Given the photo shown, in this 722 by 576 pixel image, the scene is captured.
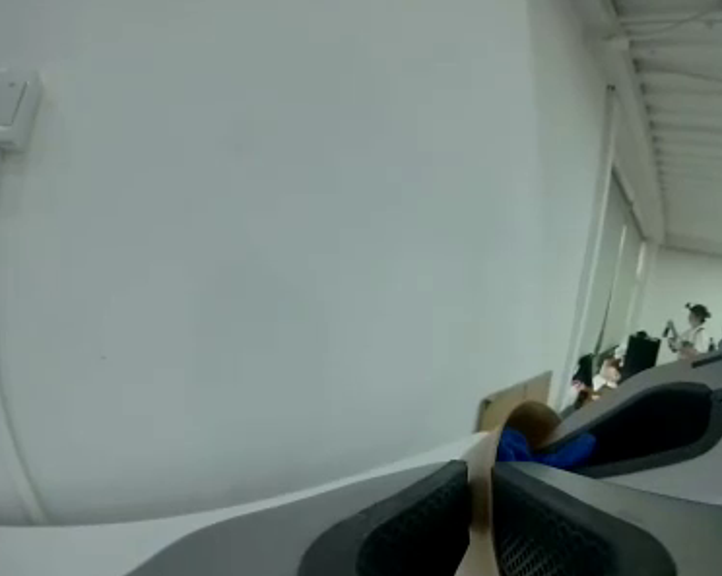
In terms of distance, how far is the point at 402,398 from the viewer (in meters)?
0.676

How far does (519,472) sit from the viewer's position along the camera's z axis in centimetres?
7.5

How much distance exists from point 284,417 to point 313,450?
0.348ft

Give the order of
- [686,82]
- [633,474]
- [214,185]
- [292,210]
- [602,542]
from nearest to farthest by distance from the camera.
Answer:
1. [602,542]
2. [633,474]
3. [214,185]
4. [292,210]
5. [686,82]

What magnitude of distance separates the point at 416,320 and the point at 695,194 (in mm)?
3713

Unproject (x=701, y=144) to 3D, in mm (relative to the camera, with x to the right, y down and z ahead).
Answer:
(2462, -1285, 1162)

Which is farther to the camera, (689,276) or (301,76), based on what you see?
(689,276)

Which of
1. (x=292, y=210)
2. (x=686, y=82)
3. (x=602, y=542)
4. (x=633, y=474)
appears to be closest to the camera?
(x=602, y=542)

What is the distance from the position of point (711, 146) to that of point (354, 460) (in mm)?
3086

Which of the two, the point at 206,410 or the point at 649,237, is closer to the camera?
the point at 206,410

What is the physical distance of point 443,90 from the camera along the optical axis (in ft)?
1.912

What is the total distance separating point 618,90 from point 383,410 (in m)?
2.046

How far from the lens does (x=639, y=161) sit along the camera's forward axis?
1.605 metres

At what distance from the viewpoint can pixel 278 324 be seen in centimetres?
50.1

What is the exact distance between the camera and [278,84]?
43.0 centimetres

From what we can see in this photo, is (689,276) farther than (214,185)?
Yes

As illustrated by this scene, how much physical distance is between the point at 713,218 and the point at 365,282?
454.0 cm

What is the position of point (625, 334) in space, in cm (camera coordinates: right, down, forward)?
(390.4, 65.1, 315.3)

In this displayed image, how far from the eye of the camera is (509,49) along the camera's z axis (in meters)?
0.660

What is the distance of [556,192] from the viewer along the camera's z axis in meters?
0.947

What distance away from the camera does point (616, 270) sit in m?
2.321

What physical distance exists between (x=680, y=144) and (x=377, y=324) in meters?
2.814

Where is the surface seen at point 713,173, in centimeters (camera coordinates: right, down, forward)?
(299.7, -122.4, 132.4)
